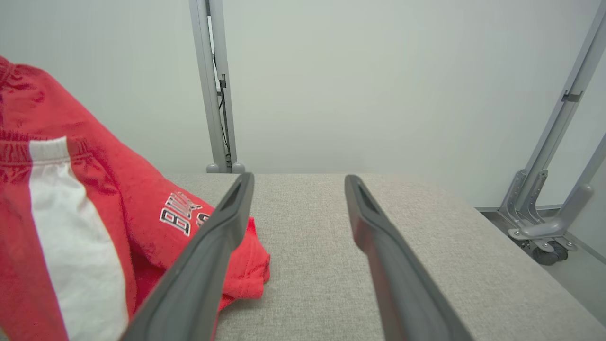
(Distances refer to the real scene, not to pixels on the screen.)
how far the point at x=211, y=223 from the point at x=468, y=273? 0.269m
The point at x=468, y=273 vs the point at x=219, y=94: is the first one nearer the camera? yep
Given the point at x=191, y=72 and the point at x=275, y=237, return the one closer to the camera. the point at x=275, y=237
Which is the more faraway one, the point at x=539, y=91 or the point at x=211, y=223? the point at x=539, y=91
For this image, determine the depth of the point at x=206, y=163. 0.702m
